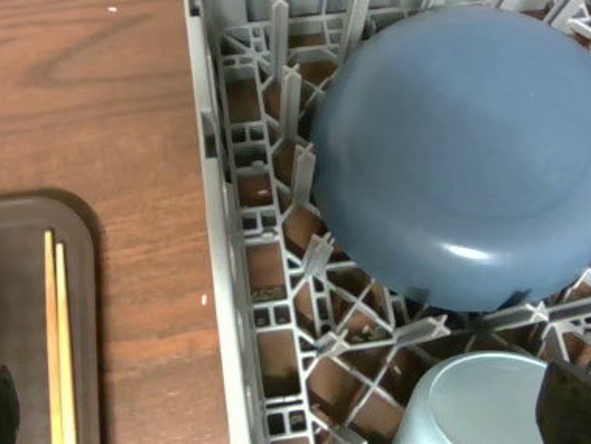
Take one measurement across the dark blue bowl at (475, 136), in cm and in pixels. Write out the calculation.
Physical span ≈ 18.2 cm
Opposite edges: (474, 8), (474, 310)
Span in pixels = 310 - 8 = 302 px
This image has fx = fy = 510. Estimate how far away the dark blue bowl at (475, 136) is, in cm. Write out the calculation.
Depth = focal length · physical span / span in pixels = 510 · 18.2 / 302 = 30.7 cm
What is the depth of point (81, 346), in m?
0.34
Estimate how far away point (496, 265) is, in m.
0.27
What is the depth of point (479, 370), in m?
0.27
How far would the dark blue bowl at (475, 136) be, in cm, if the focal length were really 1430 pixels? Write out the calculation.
Depth = focal length · physical span / span in pixels = 1430 · 18.2 / 302 = 86.2 cm
